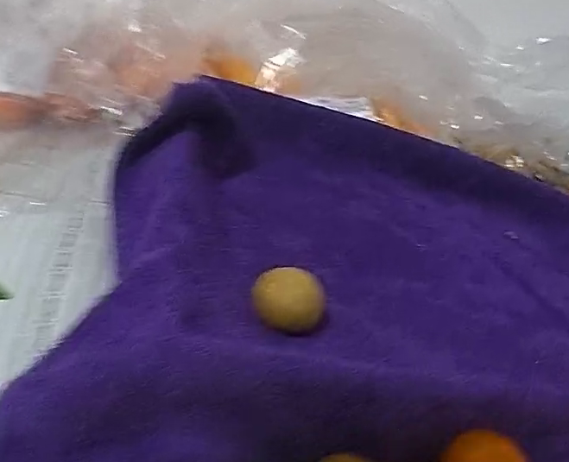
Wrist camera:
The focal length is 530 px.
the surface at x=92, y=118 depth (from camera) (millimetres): 278
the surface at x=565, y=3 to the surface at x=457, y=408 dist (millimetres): 411
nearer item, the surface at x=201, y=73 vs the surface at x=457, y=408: surface at x=457, y=408
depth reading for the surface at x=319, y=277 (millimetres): 227
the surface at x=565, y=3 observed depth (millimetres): 396
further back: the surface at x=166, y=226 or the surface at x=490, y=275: surface at x=490, y=275
